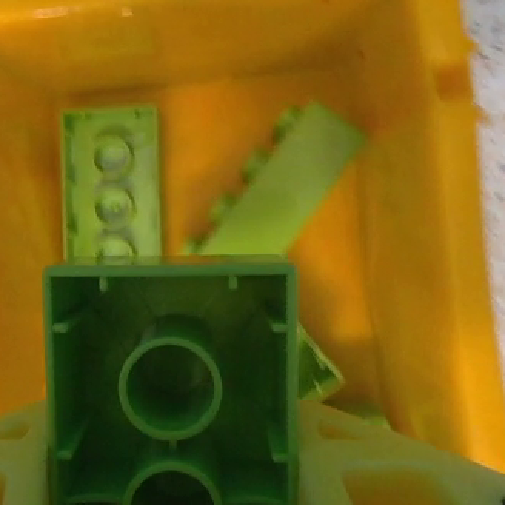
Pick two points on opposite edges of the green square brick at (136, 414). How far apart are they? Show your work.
Actual size ~ 2.9 cm
Edge pixels: (50, 414), (294, 414)
Size in the image = 294 - 50 = 244 px
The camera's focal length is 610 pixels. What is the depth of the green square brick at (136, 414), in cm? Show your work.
Distance from the camera = focal length * actual size / size in the image = 610 * 2.9 / 244 = 7.2 cm
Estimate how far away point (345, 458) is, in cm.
7.1
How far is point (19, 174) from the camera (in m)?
0.166
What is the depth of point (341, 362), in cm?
19.3
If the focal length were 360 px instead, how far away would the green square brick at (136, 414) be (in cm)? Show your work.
Distance from the camera = focal length * actual size / size in the image = 360 * 2.9 / 244 = 4.3 cm
